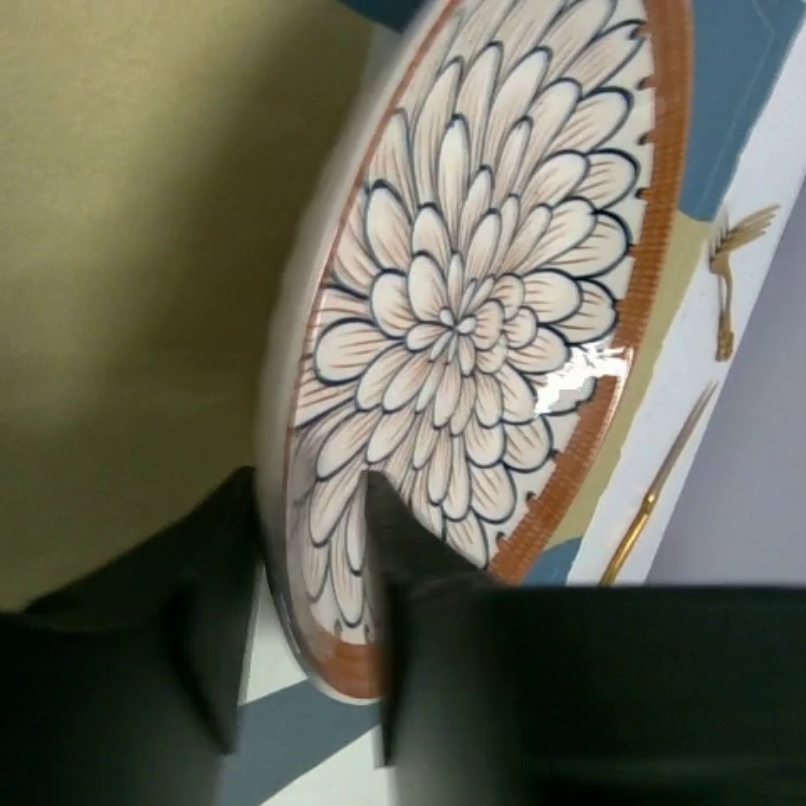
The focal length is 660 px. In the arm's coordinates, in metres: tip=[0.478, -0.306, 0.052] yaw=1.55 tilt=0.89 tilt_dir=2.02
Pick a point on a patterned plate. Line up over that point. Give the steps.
Patterned plate: pixel (472, 277)
Spot straight below the gripper: (290, 471)
Error right in the picture ≈ 0.076 m
Error up in the picture ≈ 0.027 m
Picture right, in the arm's axes = (cos(yaw), sin(yaw)) = (cos(1.55), sin(1.55)) = (0.021, 1.000)
Picture up, in the arm's axes = (-sin(yaw), cos(yaw)) = (-1.000, 0.021)
Move = error right × picture right + error up × picture up = 0.076 × (0.021, 1.000) + 0.027 × (-1.000, 0.021) = (-0.025, 0.077) m
Goal = tip + move = (0.478, -0.306) + (-0.025, 0.077) = (0.453, -0.229) m
Distance to move = √((-0.025)² + 0.077²) = 0.081 m
Lined up already (within 0.02 m)? 0.081 ≥ 0.02, so no
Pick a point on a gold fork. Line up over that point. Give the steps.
Gold fork: pixel (753, 227)
Spot straight below the gripper: (290, 471)
Error right in the picture ≈ 0.434 m
Error up in the picture ≈ -0.027 m (measured in the arm's xy plane; from this camera angle, the point appears above the landing spot)
Picture right, in the arm's axes = (cos(yaw), sin(yaw)) = (cos(1.55), sin(1.55)) = (0.021, 1.000)
Picture up, in the arm's axes = (-sin(yaw), cos(yaw)) = (-1.000, 0.021)
Move = error right × picture right + error up × picture up = 0.434 × (0.021, 1.000) + (-0.027) × (-1.000, 0.021) = (0.036, 0.433) m
Goal = tip + move = (0.478, -0.306) + (0.036, 0.433) = (0.514, 0.127) m
Distance to move = √(0.036² + 0.433²) = 0.434 m
Lined up already (within 0.02 m)? 0.434 ≥ 0.02, so no
